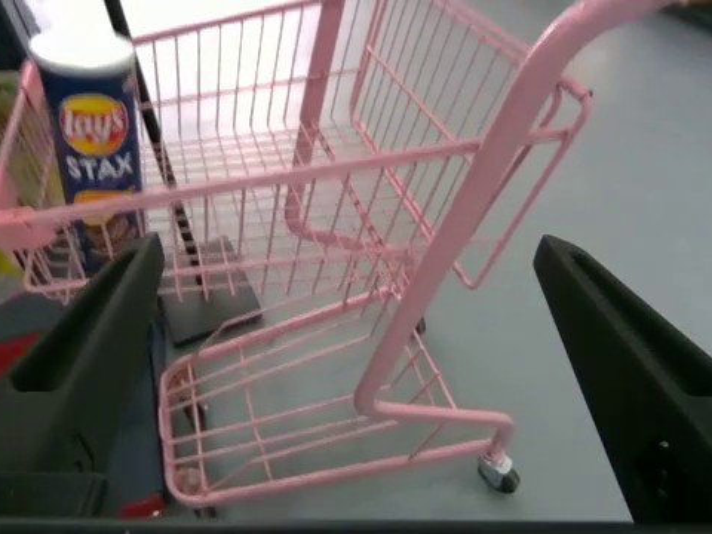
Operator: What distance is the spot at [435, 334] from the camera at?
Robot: Looks like 1.110 m.
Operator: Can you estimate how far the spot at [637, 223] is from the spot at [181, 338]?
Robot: 1.222 m
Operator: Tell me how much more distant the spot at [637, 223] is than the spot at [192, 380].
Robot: 0.488 m.
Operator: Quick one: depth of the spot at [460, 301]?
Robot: It's 1.169 m away.
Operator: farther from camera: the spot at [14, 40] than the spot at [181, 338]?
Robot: no
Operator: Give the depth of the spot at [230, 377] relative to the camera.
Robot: About 0.993 m from the camera.
